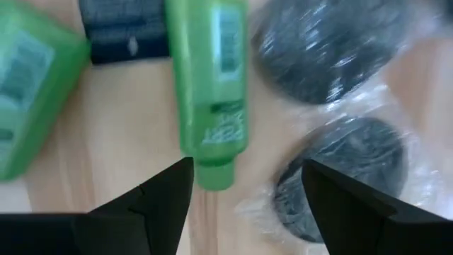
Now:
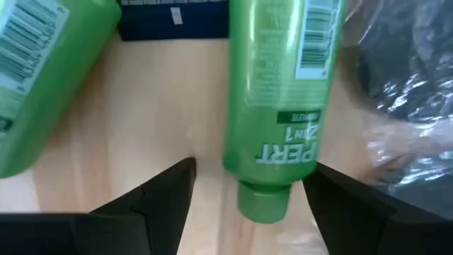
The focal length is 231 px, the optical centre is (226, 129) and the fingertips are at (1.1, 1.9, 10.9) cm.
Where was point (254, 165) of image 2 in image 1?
[201, 146]
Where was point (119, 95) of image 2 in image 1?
[94, 108]
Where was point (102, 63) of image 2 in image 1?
[79, 85]
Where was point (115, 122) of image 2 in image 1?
[92, 129]
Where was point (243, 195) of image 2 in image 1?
[199, 171]
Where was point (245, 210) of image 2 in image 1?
[202, 182]
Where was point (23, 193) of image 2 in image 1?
[18, 195]
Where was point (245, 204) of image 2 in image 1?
[202, 178]
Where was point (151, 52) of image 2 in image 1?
[116, 75]
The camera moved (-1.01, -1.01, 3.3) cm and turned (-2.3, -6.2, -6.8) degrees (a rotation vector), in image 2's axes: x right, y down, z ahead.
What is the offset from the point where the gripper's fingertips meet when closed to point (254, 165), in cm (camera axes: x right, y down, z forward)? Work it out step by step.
In image 1: (201, 146)
Lens distortion: small
Without the rotation = (201, 146) rotated by (2.3, 6.2, 6.8) degrees = (225, 135)
Disparity in y = 135 − 165 = -30 px
Pixels from centre = 135 − 129 = 6 px
Depth = (focal length × move down − pixels from centre × move ahead) ÷ disparity = (231 × (-1.01) − 6 × 3.3) ÷ (-30) = (-233.31 − 19.8) ÷ (-30) = -253.11 ÷ (-30) = 8.4 cm
Right of the camera = (x − centre x) × depth ÷ focal length = (254 − 226) × 8.4 ÷ 231 = 1.0 cm
Down from the camera = (y − centre y) × depth ÷ focal length = (165 − 129) × 8.4 ÷ 231 = 1.3 cm
Offset = (right, down, depth) − fingertips = (1.0, 1.3, 8.4) − (1.1, 1.9, 10.9) = (-0.1, -0.6, -2.5) cm
If I closed now, would that point be between the fingertips? maybe
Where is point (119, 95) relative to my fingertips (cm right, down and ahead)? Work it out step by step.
In image 1: (94, 108)
Lens distortion: small
Without the rotation = (94, 108) rotated by (2.3, 6.2, 6.8) degrees = (128, 87)
Disparity in x = 128 − 119 = 9 px, too small to triangulate
Estimated depth ≈ 9.7 cm
Right of the camera = (x − centre x) × depth ÷ focal length = (119 − 226) × 9.7 ÷ 231 = -4.5 cm
Down from the camera = (y − centre y) × depth ÷ focal length = (95 − 129) × 9.7 ÷ 231 = -1.4 cm
Offset = (right, down, depth) − fingertips = (-4.5, -1.4, 9.7) − (1.1, 1.9, 10.9) = (-5.6, -3.3, -1.2) cm
If I closed now, would that point be between the fingertips? no
